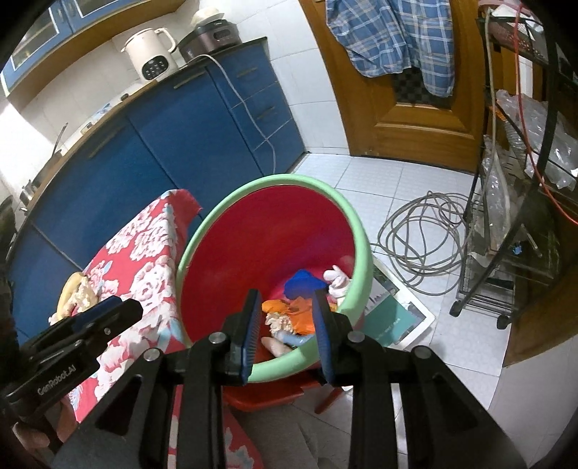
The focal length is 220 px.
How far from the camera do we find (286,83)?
3.209 feet

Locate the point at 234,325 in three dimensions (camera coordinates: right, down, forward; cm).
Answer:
(-2.3, 3.7, 8.8)

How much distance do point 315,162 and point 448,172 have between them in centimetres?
75.6

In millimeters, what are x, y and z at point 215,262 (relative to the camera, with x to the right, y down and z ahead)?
(-112, 36, 332)

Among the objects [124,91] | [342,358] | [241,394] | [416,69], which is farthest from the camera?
[124,91]

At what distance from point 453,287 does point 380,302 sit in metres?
0.420

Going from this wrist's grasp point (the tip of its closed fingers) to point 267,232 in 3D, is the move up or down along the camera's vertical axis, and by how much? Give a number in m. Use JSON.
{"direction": "up", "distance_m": 0.048}

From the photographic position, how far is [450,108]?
2.053ft

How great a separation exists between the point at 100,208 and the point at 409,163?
4.442ft

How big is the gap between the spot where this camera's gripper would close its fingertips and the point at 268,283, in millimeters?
321

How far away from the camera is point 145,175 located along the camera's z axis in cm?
63.1

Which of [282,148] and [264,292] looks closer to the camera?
[264,292]

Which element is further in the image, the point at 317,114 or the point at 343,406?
the point at 317,114

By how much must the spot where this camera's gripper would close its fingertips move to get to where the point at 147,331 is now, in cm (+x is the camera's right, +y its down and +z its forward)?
(-15.8, 6.7, 6.7)

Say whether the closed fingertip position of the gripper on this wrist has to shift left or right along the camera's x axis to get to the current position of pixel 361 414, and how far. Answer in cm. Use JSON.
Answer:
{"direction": "right", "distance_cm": 1.9}

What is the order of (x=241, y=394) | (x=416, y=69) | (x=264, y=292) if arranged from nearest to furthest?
(x=241, y=394) → (x=264, y=292) → (x=416, y=69)

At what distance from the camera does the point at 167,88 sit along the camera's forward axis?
1.881 ft

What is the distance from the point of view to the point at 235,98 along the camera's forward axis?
820 mm

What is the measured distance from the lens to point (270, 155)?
1.089m

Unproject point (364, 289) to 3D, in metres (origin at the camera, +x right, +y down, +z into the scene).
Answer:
(0.064, 0.042, 0.174)

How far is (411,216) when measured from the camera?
799mm

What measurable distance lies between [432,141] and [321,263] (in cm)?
88.3

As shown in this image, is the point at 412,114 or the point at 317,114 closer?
the point at 412,114

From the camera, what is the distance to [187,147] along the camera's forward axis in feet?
2.394

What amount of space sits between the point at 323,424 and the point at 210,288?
0.516m

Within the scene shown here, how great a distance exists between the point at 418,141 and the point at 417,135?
31mm

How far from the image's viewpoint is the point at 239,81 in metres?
0.800
